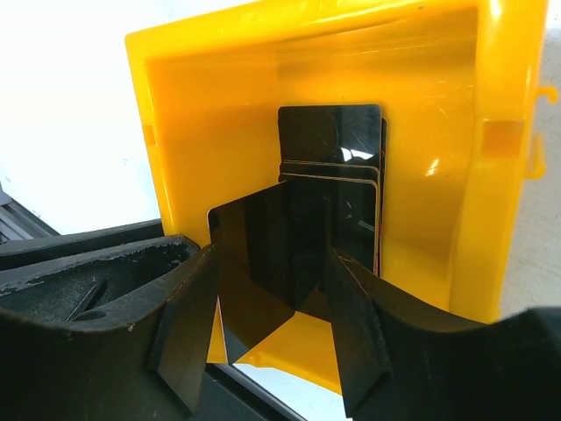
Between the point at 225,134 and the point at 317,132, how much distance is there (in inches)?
1.76

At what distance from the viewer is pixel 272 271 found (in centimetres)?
18.2

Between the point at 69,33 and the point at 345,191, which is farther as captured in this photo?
the point at 69,33

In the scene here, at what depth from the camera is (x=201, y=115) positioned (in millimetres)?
139

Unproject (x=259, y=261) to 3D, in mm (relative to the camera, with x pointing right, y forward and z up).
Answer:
(-10, 173, -26)

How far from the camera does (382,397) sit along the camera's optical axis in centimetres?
7.3

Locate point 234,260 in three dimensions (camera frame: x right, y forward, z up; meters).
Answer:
(-0.020, 0.159, -0.024)

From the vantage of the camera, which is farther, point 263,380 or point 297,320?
point 263,380

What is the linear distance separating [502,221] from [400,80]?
8.3 cm

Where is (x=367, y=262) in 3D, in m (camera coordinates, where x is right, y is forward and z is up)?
(0.045, 0.173, -0.027)

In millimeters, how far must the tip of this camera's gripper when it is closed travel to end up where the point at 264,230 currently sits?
25

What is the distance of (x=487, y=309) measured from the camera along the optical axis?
0.09 m

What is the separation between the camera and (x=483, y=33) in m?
0.07

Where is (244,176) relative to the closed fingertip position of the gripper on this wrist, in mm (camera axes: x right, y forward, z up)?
(-13, 16, 34)

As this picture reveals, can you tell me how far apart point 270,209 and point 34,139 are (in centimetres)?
32.7

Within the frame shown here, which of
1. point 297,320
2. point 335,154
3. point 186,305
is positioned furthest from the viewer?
point 297,320

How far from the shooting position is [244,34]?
0.324 feet

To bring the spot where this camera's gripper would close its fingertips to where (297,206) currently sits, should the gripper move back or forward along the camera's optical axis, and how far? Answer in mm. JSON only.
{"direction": "forward", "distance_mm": 35}

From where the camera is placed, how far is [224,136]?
0.15 metres

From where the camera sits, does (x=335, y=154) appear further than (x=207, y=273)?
Yes

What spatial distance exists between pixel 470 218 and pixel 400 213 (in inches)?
3.06

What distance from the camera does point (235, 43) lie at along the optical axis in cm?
10.3

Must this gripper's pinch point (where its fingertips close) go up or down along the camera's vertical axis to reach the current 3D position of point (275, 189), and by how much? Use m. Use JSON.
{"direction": "up", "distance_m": 0.029}

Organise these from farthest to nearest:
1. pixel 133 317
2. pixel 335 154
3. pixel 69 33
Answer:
pixel 69 33, pixel 335 154, pixel 133 317

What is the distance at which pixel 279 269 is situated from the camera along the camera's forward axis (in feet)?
0.61

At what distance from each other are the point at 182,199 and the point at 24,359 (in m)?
0.10

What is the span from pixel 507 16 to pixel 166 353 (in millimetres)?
101
